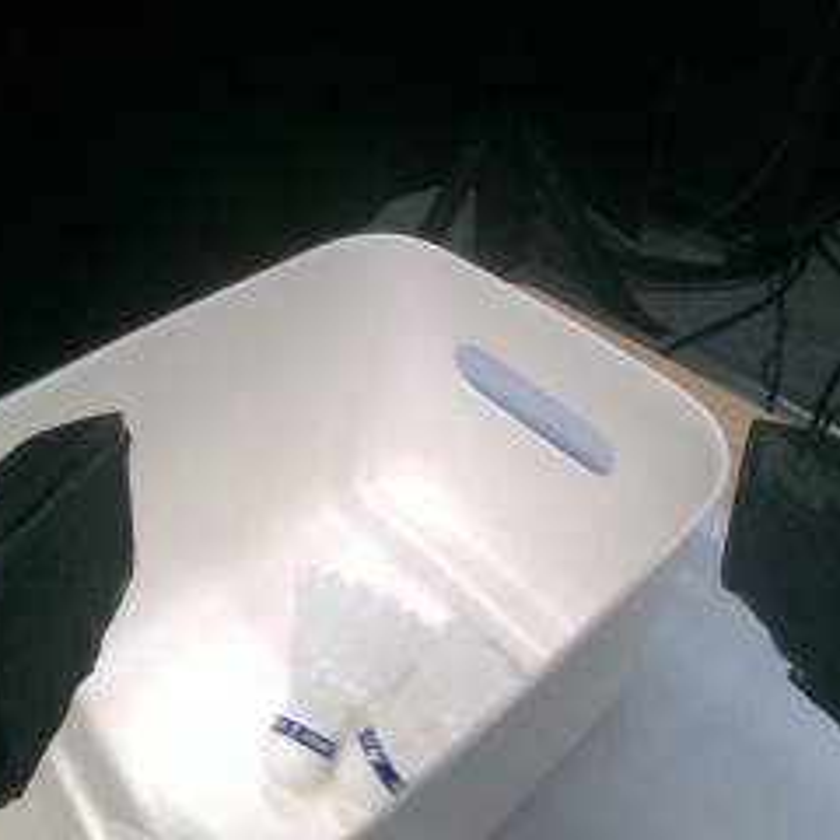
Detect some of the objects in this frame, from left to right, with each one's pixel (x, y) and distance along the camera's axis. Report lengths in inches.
1. white shuttlecock: [351, 642]; 13.6 in
2. white shuttlecock: [460, 673]; 12.9 in
3. black cable: [733, 267]; 59.6 in
4. black cable: [771, 365]; 53.1 in

